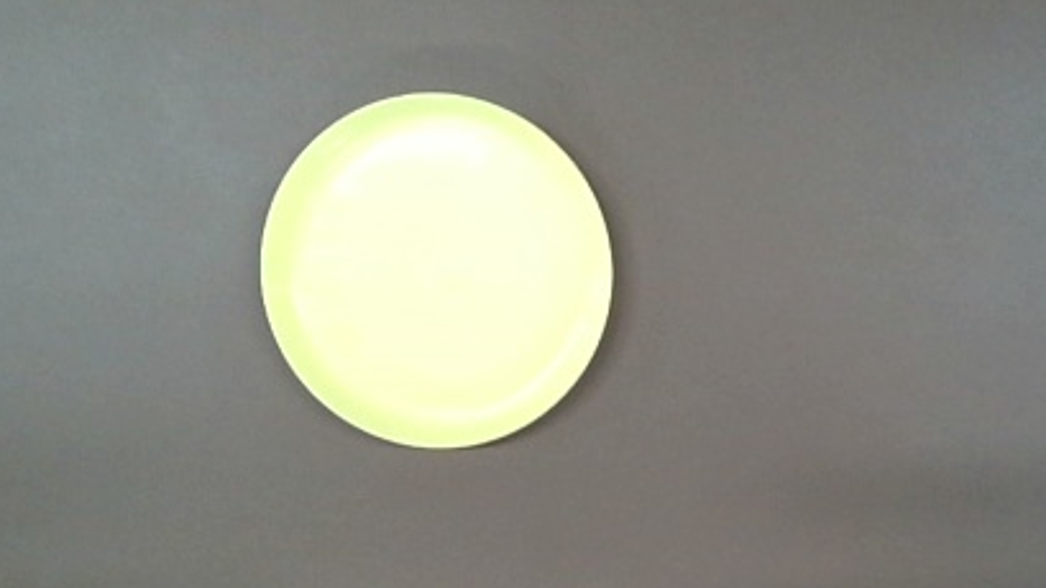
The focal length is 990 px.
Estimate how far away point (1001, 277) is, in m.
0.536
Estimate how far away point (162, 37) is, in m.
0.519
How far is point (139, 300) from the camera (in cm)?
54.0
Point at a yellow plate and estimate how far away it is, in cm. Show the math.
Pixel: (436, 241)
Endpoints: (437, 95), (437, 446)
Apparent size = 446 - 95 = 351 px
Physical size: about 18.4 cm
Depth = focal length * physical size / apparent size = 990 * 18.4 / 351 = 51.9 cm
